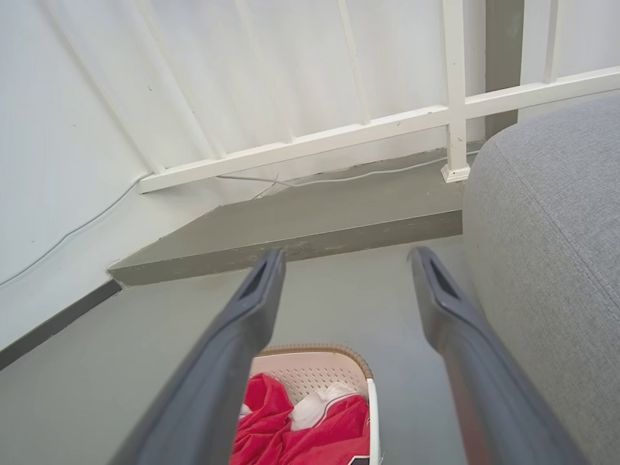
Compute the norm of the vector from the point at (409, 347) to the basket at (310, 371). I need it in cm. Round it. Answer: 18 centimeters
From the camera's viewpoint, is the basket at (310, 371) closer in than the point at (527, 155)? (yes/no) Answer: no
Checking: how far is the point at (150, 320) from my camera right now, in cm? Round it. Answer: 81 centimeters
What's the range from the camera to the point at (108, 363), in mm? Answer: 734 millimeters
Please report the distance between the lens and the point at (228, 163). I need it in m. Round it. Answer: 0.82 meters
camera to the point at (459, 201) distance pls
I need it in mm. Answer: 683 millimeters
